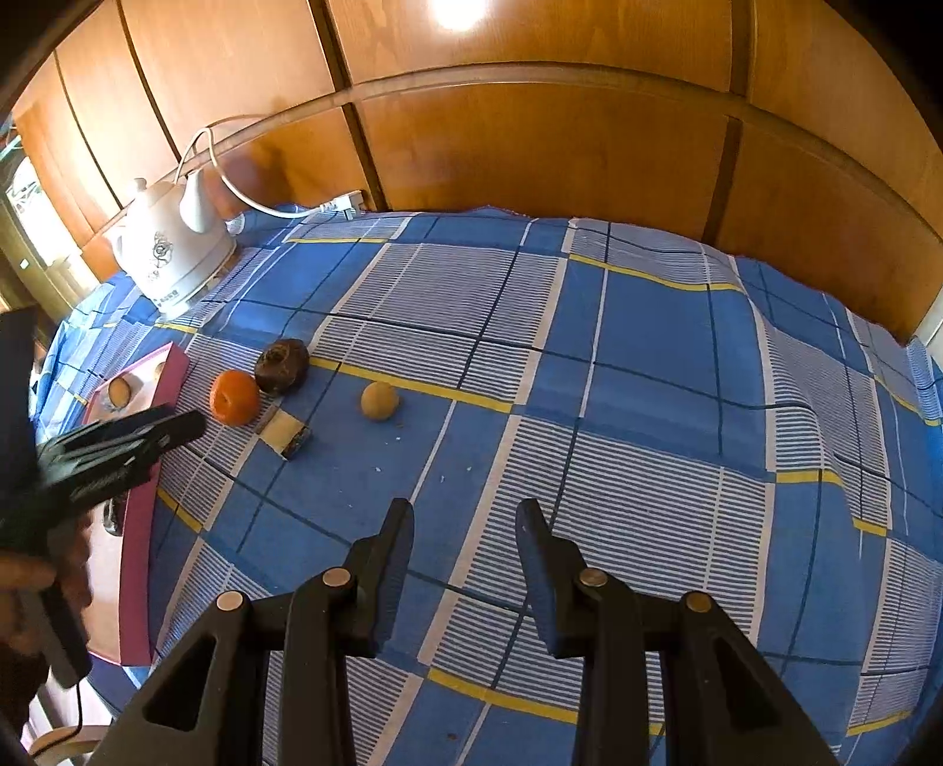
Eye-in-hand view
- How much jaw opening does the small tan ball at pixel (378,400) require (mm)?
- 23 millimetres.
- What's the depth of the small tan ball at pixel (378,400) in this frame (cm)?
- 22 centimetres.
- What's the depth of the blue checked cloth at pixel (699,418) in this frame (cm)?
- 19 centimetres.
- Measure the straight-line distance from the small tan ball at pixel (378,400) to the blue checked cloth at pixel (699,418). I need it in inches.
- 8 inches.
